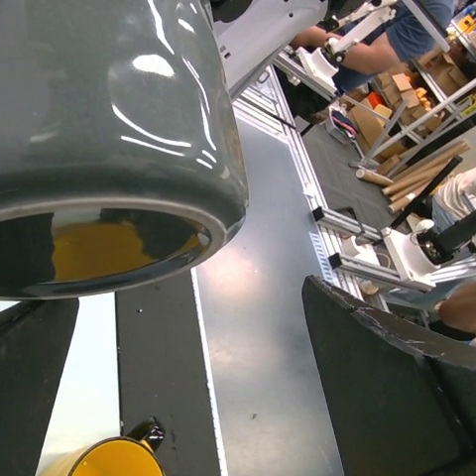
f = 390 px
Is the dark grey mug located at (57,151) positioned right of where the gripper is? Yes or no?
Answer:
No.
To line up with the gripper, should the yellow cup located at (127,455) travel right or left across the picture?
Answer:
right
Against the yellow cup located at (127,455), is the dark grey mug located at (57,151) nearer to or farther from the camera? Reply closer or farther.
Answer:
closer
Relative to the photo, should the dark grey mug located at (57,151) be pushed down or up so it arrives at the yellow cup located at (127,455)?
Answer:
down
